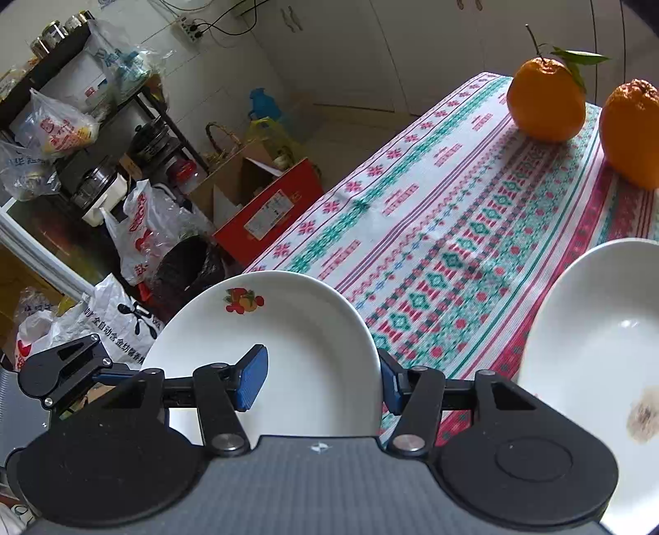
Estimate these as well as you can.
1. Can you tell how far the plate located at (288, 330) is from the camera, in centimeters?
Close to 17.4 centimeters.
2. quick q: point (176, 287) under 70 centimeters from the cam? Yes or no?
No
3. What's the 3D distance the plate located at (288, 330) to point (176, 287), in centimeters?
Looks like 89.5 centimeters.
